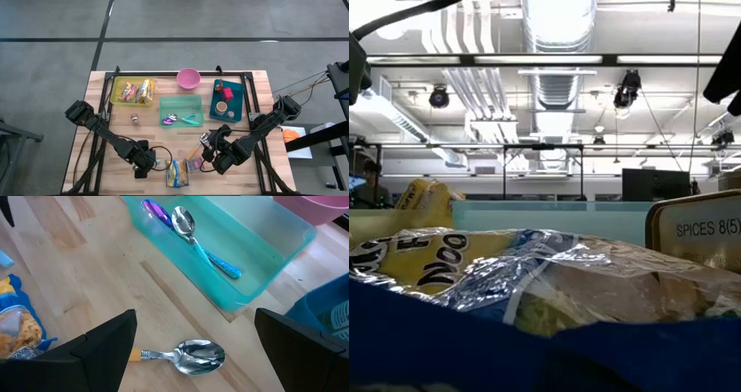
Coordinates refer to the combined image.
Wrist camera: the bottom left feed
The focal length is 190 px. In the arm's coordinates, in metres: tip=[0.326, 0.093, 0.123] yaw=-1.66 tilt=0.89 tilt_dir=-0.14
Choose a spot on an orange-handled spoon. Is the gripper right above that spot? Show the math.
Orange-handled spoon: pixel (192, 353)
Going straight down, the gripper lands at: (186, 357)
Offset right in the image ≈ 0.008 m
Offset up in the image ≈ 0.004 m
Image right, in the arm's axes = (cos(yaw), sin(yaw)) = (cos(-1.66), sin(-1.66)) = (-0.089, -0.996)
Image up, in the arm's axes = (-sin(yaw), cos(yaw)) = (0.996, -0.089)
Move = offset right × image right + offset up × image up = 0.008 × (-0.089, -0.996) + 0.004 × (0.996, -0.089) = (0.003, -0.008) m
Goal = tip + move = (0.326, 0.093) + (0.003, -0.008) = (0.329, 0.085) m
Length of the move = √(0.003² + (-0.008)²) = 0.009 m
Lined up (within 0.02 m)? 0.009 < 0.02, so yes
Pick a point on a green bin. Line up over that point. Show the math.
Green bin: pixel (230, 300)
Going straight down, the gripper lands at: (186, 357)
Offset right in the image ≈ 0.054 m
Offset up in the image ≈ 0.063 m
Image right, in the arm's axes = (cos(yaw), sin(yaw)) = (cos(-1.66), sin(-1.66)) = (-0.089, -0.996)
Image up, in the arm's axes = (-sin(yaw), cos(yaw)) = (0.996, -0.089)
Move = offset right × image right + offset up × image up = 0.054 × (-0.089, -0.996) + 0.063 × (0.996, -0.089) = (0.058, -0.059) m
Goal = tip + move = (0.326, 0.093) + (0.058, -0.059) = (0.384, 0.034) m
Length of the move = √(0.058² + (-0.059)²) = 0.083 m
Lined up already (within 0.02 m)? 0.083 ≥ 0.02, so no
